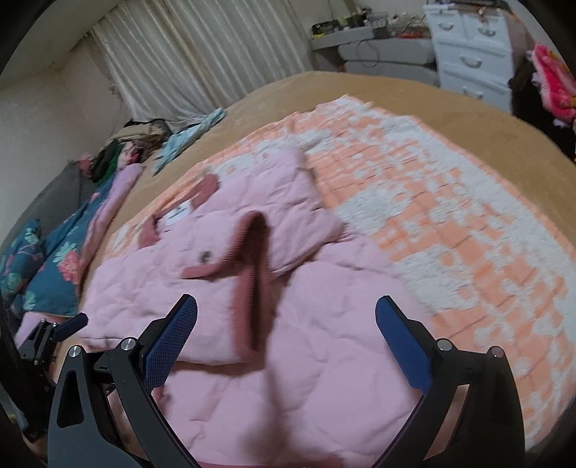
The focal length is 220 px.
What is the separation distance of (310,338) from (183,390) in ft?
0.470

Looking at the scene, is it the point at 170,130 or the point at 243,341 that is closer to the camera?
the point at 243,341

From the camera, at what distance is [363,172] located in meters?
0.298

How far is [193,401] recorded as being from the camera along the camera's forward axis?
150 millimetres

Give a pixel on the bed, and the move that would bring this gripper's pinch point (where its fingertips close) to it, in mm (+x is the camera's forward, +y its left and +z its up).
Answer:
(360, 86), offset (459, -247, 538)

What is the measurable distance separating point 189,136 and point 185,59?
1769mm

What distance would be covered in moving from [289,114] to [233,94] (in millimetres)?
2141

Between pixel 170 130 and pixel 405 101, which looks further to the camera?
pixel 170 130

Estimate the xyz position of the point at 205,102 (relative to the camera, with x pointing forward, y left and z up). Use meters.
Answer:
(2.133, 0.955, 1.583)

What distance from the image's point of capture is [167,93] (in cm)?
190.6

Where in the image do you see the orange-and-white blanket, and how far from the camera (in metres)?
(450, 223), 0.187 metres

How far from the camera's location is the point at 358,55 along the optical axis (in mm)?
1342

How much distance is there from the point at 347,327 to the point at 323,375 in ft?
0.131

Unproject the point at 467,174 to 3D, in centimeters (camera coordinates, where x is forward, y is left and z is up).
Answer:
(21.4, -24.3, 8.3)

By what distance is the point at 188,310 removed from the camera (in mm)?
99

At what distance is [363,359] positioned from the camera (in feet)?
0.406

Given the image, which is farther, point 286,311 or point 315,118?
point 315,118

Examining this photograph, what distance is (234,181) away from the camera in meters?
0.327

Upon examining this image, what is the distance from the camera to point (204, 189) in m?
0.412
